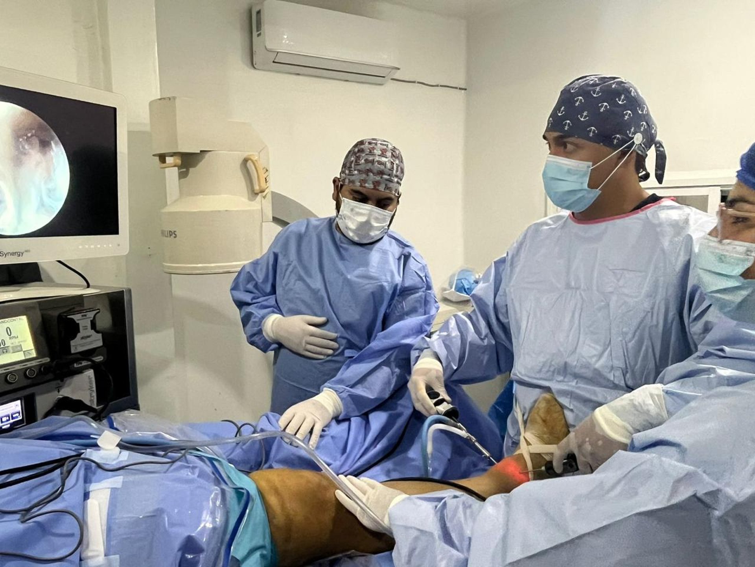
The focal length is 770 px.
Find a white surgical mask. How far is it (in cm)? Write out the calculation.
Location: (362, 221)
Edge pixels: (338, 215), (387, 228)
Size in the image = sqrt((387 - 338)^2 + (228 - 215)^2) = 51 px
Physical size ≈ 12.0 cm
Distance = focal length * physical size / size in the image = 770 * 12.0 / 51 = 181.2 cm
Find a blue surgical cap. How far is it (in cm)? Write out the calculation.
Location: (607, 117)
Edge pixels: (562, 91), (664, 149)
Size in the image = sqrt((664 - 562)^2 + (149 - 91)^2) = 117 px
Physical size ≈ 21.7 cm
Distance = focal length * physical size / size in the image = 770 * 21.7 / 117 = 142.8 cm
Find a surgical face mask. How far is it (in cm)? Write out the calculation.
Location: (577, 179)
Edge pixels: (547, 194), (641, 141)
Size in the image = sqrt((641 - 547)^2 + (194 - 141)^2) = 108 px
Physical size ≈ 20.3 cm
Distance = focal length * physical size / size in the image = 770 * 20.3 / 108 = 144.7 cm
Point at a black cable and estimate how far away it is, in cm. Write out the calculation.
Location: (442, 482)
Edge pixels: (386, 481), (485, 497)
Size in the image = sqrt((485 - 386)^2 + (497 - 481)^2) = 100 px
Physical size ≈ 16.7 cm
Distance = focal length * physical size / size in the image = 770 * 16.7 / 100 = 128.6 cm
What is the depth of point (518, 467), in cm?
139.1
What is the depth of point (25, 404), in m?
1.32
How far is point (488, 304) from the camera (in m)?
1.62
